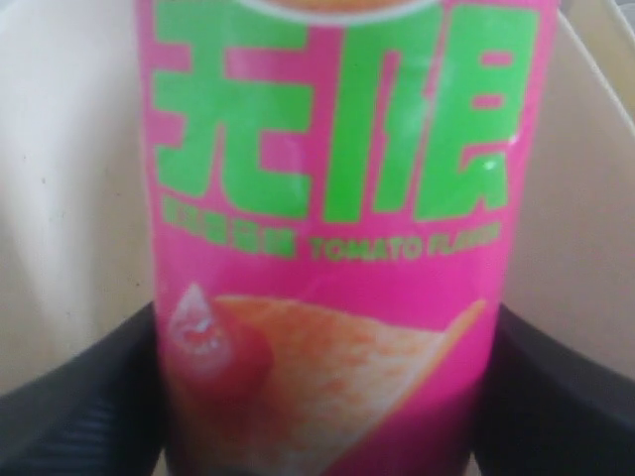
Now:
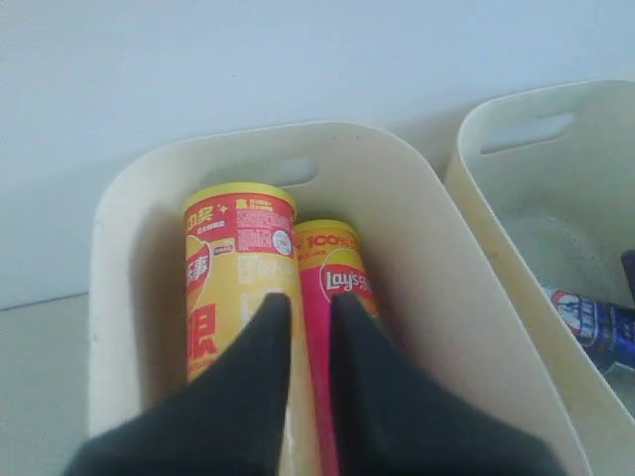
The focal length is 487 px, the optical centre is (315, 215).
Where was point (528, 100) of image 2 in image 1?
out of view
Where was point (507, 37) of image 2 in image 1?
out of view
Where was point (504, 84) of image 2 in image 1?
out of view
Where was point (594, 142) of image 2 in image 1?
out of view
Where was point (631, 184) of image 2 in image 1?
out of view
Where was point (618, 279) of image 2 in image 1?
out of view
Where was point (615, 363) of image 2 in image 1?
out of view
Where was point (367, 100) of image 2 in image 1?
out of view
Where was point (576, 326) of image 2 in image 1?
out of view
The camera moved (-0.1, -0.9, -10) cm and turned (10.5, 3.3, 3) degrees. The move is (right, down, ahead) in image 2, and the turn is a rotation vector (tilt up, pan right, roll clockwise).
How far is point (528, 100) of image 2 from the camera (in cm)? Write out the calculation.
Match in image 1: out of view, so can't triangulate
Depth by eye ≈ 33.3 cm
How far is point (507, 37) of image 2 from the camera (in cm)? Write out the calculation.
Match in image 1: out of view, so can't triangulate
Depth by eye ≈ 29.3 cm
